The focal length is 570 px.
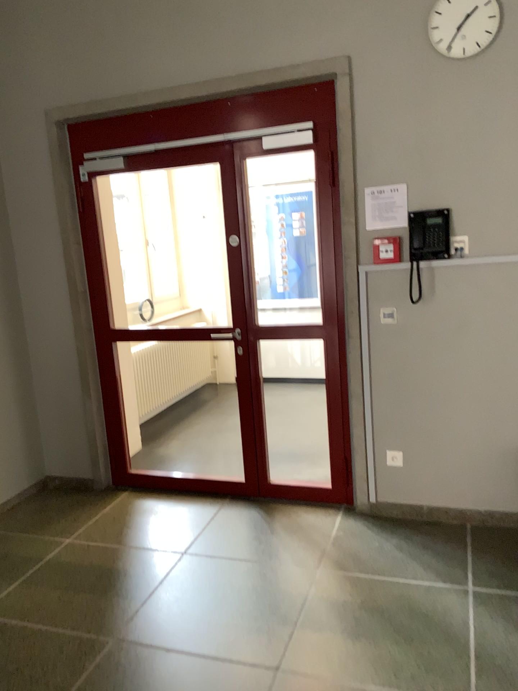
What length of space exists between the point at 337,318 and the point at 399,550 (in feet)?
4.08

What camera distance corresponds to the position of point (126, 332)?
3.79 m

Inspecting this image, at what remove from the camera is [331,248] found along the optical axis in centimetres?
308

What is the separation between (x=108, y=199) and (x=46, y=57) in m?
0.97

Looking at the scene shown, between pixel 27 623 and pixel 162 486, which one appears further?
pixel 162 486

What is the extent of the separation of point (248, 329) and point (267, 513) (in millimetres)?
1093

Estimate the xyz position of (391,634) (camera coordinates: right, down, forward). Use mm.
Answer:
(536, 1190, 2297)

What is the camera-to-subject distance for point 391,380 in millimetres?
3166

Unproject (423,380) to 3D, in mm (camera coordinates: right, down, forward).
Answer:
(899, 231, 3100)

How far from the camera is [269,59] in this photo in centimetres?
304

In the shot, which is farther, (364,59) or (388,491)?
(388,491)

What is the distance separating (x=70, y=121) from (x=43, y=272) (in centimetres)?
97

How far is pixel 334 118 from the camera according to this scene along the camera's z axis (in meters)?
2.98

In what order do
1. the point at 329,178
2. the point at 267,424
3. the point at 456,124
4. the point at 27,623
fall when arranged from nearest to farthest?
the point at 27,623
the point at 456,124
the point at 329,178
the point at 267,424

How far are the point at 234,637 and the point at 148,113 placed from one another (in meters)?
2.80

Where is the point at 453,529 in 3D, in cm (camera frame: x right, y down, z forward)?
(104, 102, 305)

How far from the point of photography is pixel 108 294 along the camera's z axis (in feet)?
12.4

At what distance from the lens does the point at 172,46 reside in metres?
3.21

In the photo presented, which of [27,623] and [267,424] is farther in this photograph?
[267,424]

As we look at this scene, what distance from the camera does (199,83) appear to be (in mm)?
3188

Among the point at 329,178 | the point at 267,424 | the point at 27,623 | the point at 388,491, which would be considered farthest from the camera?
the point at 267,424

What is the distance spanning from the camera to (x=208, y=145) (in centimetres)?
330

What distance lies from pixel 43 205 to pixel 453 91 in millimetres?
2528
